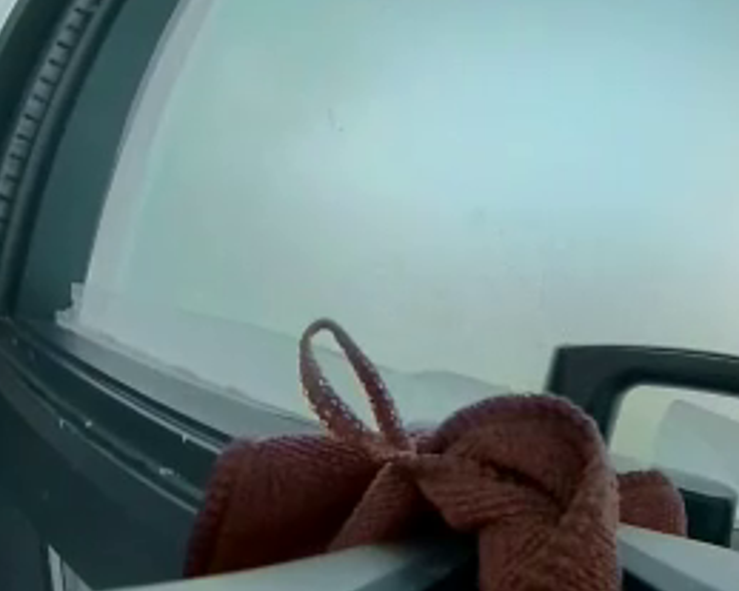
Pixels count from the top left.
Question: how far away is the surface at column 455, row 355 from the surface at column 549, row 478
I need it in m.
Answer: Somewhere around 0.113 meters.

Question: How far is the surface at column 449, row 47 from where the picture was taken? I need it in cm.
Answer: Approximately 21.2 centimeters.

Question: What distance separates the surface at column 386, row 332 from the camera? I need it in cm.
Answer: The camera is 20.0 centimeters from the surface at column 386, row 332.

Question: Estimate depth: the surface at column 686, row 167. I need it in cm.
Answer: 14.1 centimeters or so.

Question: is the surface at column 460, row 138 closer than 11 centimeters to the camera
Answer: no

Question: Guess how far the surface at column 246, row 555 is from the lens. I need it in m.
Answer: 0.098 meters or so.

